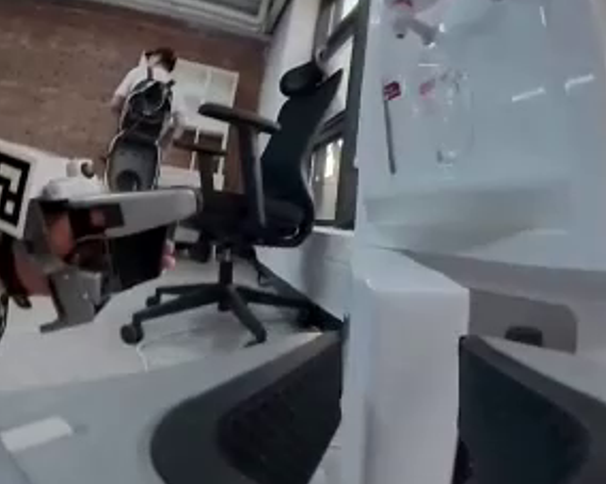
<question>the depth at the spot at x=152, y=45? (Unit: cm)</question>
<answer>322.7 cm.</answer>
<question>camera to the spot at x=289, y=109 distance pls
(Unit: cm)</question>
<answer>I'd say 145.2 cm.</answer>
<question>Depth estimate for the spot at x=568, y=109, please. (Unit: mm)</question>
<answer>138 mm.</answer>
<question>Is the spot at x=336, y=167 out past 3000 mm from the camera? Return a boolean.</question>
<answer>False</answer>
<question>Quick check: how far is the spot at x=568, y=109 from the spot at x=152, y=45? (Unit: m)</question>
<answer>4.158 m or so.</answer>
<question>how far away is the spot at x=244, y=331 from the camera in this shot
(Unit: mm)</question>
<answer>1222 mm from the camera.</answer>
